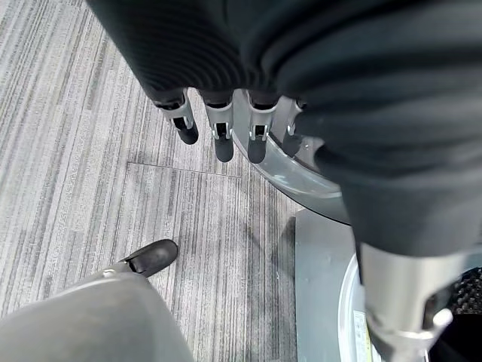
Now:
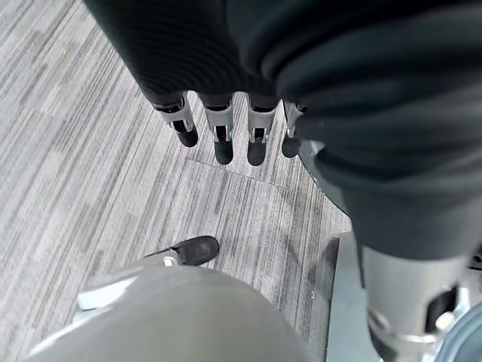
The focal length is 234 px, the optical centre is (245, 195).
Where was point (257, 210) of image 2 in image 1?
[213, 204]
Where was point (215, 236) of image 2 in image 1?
[172, 238]
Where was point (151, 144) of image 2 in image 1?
[85, 153]
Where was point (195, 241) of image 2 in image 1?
[150, 248]
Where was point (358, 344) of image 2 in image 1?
[319, 314]
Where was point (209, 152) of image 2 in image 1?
[152, 152]
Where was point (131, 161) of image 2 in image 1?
[65, 175]
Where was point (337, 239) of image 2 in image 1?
[294, 218]
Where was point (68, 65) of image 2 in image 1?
out of view
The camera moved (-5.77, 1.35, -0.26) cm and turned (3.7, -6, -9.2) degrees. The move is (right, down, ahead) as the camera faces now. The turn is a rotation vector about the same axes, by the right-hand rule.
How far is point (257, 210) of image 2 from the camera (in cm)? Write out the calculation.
Same point in image 1: (213, 204)
Lens distortion: small
Without the rotation = (213, 204) rotated by (-3.7, 6, 9.2) degrees = (235, 216)
Disparity in x = 235 - 257 = -22 px
Pixels from centre = 235 - 245 = -10 px
Depth = (focal length × move right - pixels from centre × move ahead) / disparity = (234 × (-5.77) - (-10) × (-0.26)) / (-22) = (-1350.18 - 2.6) / (-22) = -1352.78 / (-22) = 61.5 cm
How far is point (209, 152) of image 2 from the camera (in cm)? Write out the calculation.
Same point in image 1: (152, 152)
Lens distortion: small
Without the rotation = (152, 152) rotated by (-3.7, 6, 9.2) degrees = (187, 157)
Disparity in x = 187 - 209 = -22 px
Pixels from centre = 187 - 245 = -58 px
Depth = (focal length × move right - pixels from centre × move ahead) / disparity = (234 × (-5.77) - (-58) × (-0.26)) / (-22) = (-1350.18 - 15.08) / (-22) = -1365.26 / (-22) = 62.1 cm
